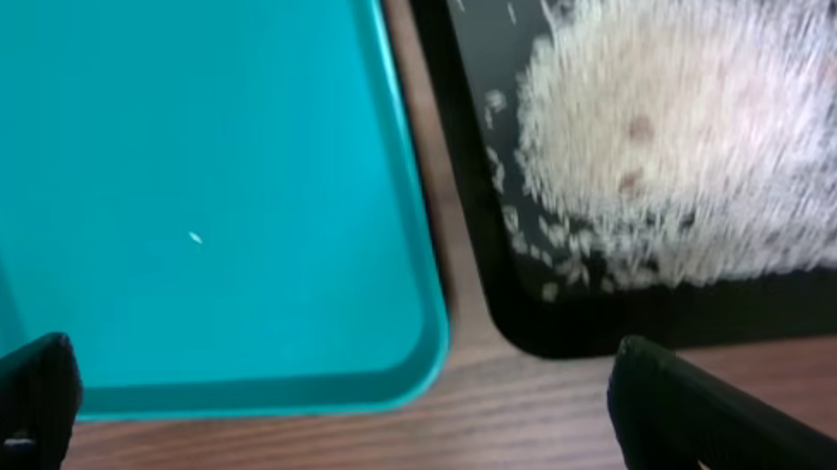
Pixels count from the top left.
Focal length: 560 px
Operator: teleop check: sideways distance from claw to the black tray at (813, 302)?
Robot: Right: 18.1 cm
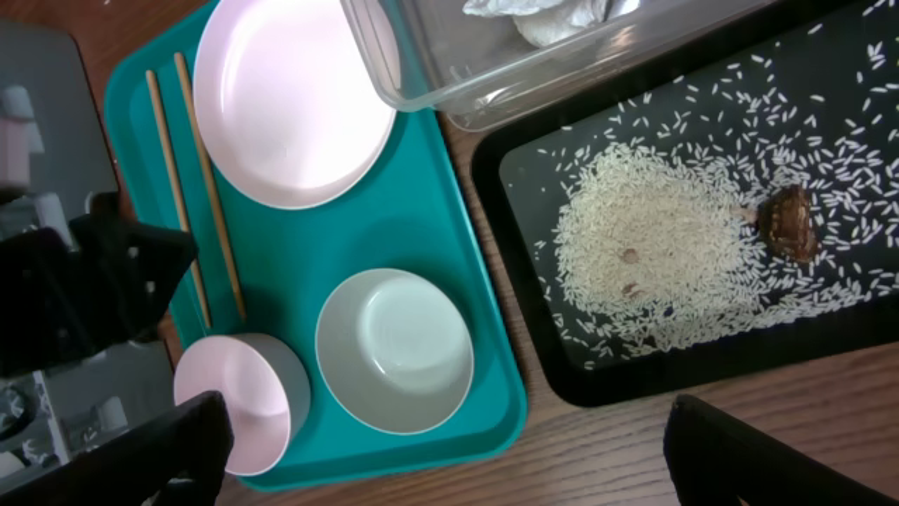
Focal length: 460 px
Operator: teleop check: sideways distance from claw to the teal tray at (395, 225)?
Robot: Left: 4.1 cm
